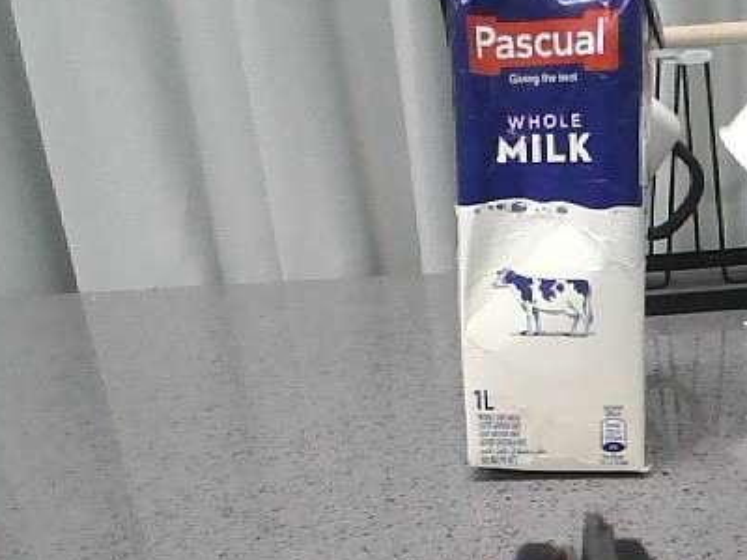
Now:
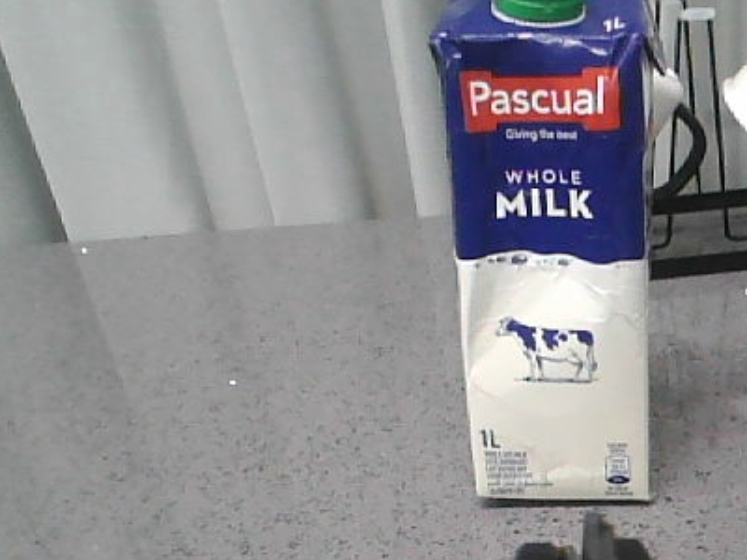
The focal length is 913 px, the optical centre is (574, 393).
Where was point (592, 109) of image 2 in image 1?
[593, 49]
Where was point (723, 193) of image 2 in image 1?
[721, 251]
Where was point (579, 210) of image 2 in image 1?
[579, 153]
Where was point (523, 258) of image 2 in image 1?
[523, 206]
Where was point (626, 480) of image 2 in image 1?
[621, 447]
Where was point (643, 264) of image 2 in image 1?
[641, 213]
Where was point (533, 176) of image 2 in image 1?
[534, 121]
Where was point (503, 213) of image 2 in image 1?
[504, 159]
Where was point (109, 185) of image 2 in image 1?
[124, 237]
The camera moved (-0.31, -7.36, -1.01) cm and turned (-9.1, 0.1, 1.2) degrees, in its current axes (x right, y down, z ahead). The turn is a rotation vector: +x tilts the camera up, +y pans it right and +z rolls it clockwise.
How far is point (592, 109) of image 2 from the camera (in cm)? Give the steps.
Match in image 1: (593, 49)
Lens distortion: small
Without the rotation = (593, 49) rotated by (9.1, -0.1, -1.2) degrees = (583, -129)
Disparity in y = -129 - 109 = -238 px
Pixels from centre = -129 - 393 = -522 px
Depth = (focal length * move down - pixels from centre * move ahead) / disparity = (913 * (-7.36) - (-522) * (-1.01)) / (-238) = (-6719.68 - 527.22) / (-238) = -7246.9 / (-238) = 30.4 cm
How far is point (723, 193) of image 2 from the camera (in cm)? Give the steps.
Match in image 1: (721, 251)
Lens distortion: small
Without the rotation = (721, 251) rotated by (9.1, -0.1, -1.2) degrees = (720, 94)
Disparity in y = 94 - 193 = -99 px
Pixels from centre = 94 - 393 = -299 px
Depth = (focal length * move down - pixels from centre * move ahead) / disparity = (913 * (-7.36) - (-299) * (-1.01)) / (-99) = (-6719.68 - 301.99) / (-99) = -7021.67 / (-99) = 70.9 cm
